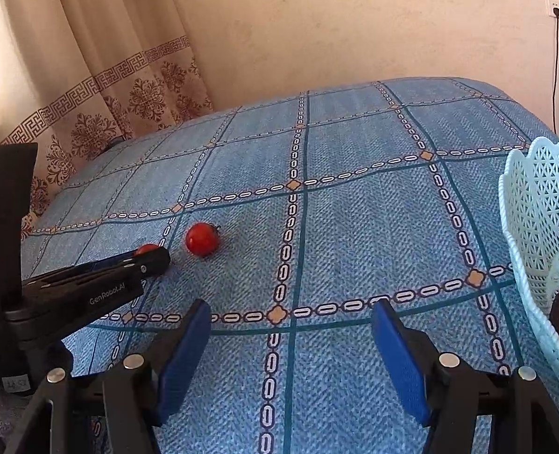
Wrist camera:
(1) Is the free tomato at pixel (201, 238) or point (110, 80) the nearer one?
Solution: The free tomato at pixel (201, 238)
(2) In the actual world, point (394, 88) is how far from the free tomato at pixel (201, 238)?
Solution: 35.1 cm
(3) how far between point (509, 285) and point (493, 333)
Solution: 3.4 cm
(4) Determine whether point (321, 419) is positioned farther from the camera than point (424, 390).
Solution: Yep
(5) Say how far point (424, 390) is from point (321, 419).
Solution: 7.8 cm
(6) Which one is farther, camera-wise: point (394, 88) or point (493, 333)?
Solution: Point (394, 88)
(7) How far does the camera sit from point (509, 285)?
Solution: 12.9 cm
